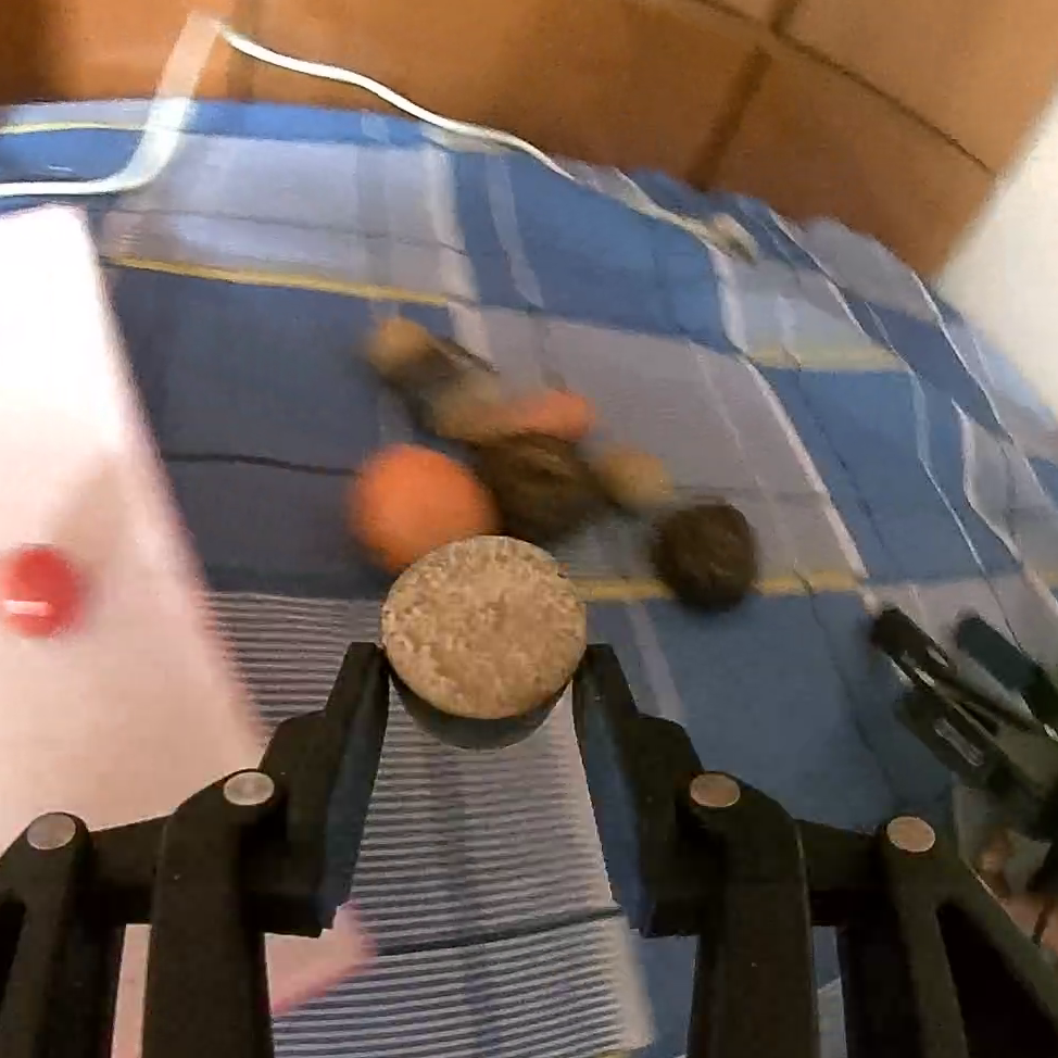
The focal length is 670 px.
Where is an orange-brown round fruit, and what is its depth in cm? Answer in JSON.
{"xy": [418, 500], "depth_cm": 18.6}
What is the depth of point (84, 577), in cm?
16.7
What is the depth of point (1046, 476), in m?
0.43
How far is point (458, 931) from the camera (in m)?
0.14
